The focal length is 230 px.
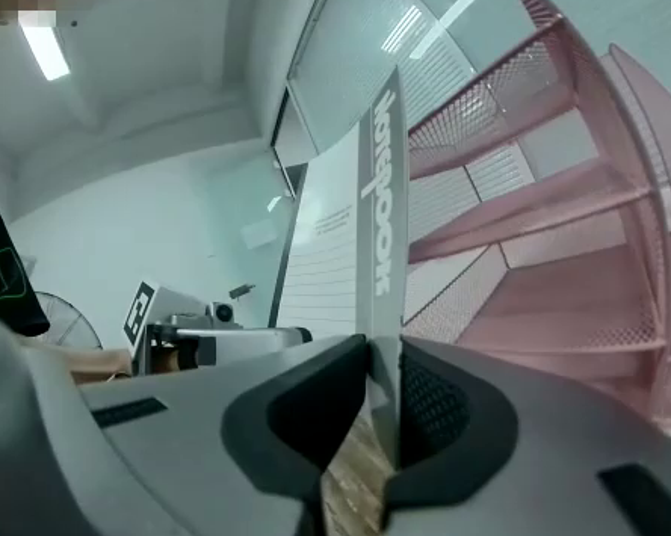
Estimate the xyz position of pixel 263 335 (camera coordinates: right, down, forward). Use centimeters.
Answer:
(-4.8, 4.6, 15.3)

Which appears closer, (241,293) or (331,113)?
(331,113)

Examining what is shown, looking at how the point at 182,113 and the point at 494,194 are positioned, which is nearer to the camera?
the point at 494,194

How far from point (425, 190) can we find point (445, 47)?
542mm

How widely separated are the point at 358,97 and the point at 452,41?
0.556 m

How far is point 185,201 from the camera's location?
6.301 ft

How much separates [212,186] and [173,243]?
63.1 centimetres

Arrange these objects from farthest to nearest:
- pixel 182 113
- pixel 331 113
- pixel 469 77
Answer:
pixel 182 113 → pixel 331 113 → pixel 469 77

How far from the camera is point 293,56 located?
45.33 inches

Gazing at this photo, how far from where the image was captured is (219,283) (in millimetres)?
1932

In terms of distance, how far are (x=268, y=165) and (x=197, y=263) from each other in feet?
3.765

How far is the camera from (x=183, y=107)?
1969mm

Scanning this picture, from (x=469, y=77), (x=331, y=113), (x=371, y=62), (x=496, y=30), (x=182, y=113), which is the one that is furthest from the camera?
(x=182, y=113)

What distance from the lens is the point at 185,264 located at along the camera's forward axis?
74.24 inches

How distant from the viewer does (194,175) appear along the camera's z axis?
195.8 cm

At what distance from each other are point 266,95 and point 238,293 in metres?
1.770

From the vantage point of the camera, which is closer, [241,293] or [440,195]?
[440,195]

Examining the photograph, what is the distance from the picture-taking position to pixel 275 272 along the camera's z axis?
6.712 ft

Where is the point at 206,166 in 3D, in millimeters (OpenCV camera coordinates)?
(-1297, -931, 1992)

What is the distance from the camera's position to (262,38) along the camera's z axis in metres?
1.404

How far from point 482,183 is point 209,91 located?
9.912ft

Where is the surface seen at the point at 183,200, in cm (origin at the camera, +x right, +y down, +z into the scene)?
(-143.2, -57.4, 191.7)

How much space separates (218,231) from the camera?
1.969 m
